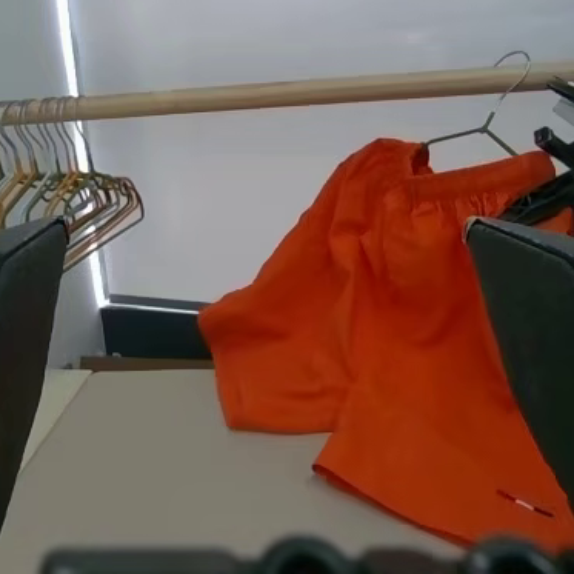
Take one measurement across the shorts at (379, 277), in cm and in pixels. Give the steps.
Actual size ≈ 34.1 cm
Endpoints: (368, 144), (399, 515)
Apparent size = √((399 − 368)² + (515 − 144)²) = 372 px
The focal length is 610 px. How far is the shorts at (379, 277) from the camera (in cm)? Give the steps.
Distance from the camera = focal length × actual size ÷ apparent size = 610 × 34.1 ÷ 372 = 55.9 cm
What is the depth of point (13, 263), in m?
0.08
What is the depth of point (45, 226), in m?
0.10
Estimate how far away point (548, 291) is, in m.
0.08
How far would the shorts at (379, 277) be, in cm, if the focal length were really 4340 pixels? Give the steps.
Distance from the camera = focal length × actual size ÷ apparent size = 4340 × 34.1 ÷ 372 = 397.8 cm
